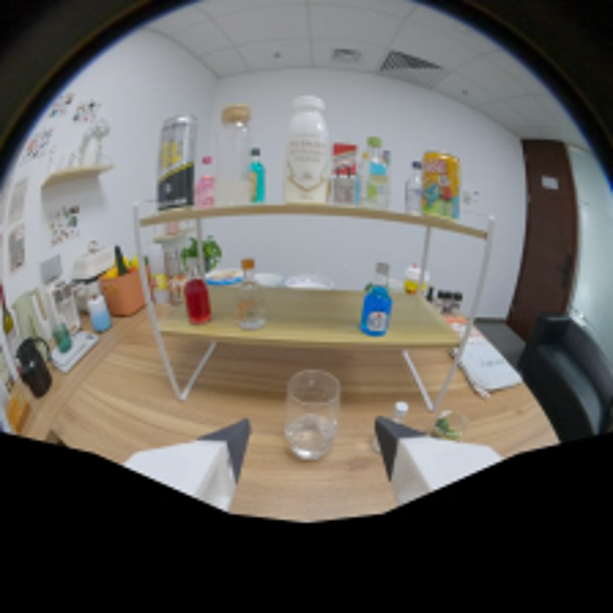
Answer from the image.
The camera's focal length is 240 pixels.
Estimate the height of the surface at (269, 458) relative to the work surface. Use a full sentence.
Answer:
Measured up from the work surface, the surface at (269, 458) is at 0.0 inches.
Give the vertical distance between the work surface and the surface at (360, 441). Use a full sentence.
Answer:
Measured up from the work surface, the surface at (360, 441) is at 0.0 inches.
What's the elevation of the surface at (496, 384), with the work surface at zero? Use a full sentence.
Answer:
Measured up from the work surface, the surface at (496, 384) is at 0.8 inches.
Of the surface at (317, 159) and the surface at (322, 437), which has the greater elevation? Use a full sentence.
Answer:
The one that's higher is the surface at (317, 159).
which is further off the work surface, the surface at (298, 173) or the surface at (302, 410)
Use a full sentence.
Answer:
The one that's higher is the surface at (298, 173).
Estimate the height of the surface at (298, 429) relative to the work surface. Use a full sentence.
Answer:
Measured up from the work surface, the surface at (298, 429) is at 3.4 inches.
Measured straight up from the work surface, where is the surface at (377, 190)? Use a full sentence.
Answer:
Measured up from the work surface, the surface at (377, 190) is at 13.9 inches.
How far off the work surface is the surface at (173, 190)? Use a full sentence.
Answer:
Measured up from the work surface, the surface at (173, 190) is at 14.1 inches.
